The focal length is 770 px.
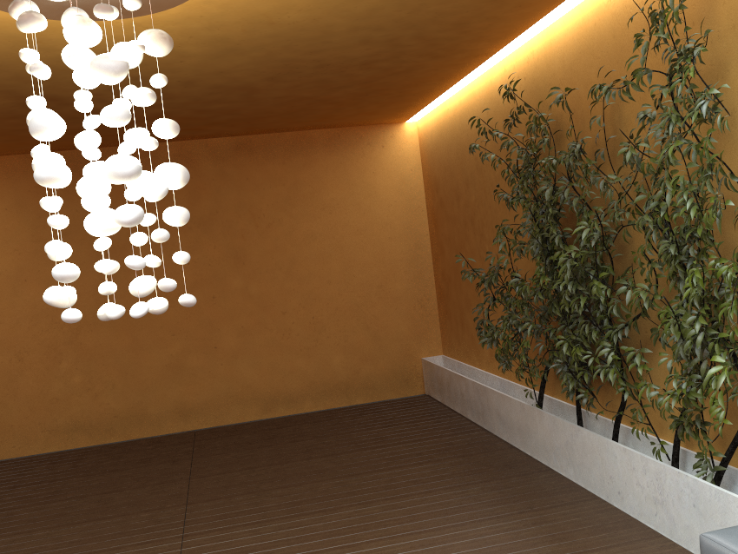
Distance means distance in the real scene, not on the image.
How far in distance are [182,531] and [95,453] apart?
2894 millimetres

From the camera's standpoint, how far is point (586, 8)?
4.61 m

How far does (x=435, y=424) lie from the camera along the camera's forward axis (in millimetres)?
7008

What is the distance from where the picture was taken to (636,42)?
11.6ft

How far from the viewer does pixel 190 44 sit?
4608 mm

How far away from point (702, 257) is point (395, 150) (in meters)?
5.30

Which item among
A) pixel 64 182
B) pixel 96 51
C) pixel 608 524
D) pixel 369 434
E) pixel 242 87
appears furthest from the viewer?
pixel 369 434

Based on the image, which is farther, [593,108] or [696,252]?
[593,108]

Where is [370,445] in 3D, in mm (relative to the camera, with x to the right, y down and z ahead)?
(11, 1425, 6534)

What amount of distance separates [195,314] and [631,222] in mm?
5148

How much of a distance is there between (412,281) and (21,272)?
13.2 ft

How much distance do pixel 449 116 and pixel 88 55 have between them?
14.4 feet

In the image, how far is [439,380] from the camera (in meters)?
7.89

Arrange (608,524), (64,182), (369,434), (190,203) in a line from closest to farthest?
(64,182) < (608,524) < (369,434) < (190,203)

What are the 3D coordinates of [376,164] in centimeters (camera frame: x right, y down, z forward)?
(8, -122, 839)

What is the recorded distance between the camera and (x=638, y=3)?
13.4ft

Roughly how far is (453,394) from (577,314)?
10.1 feet

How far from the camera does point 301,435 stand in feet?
23.5

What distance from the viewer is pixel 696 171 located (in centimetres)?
343

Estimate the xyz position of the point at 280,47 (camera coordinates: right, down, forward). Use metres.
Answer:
(-0.57, -1.46, 4.89)

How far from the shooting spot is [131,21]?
4.06 metres

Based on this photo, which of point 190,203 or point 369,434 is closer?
point 369,434

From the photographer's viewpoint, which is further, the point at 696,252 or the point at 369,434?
the point at 369,434
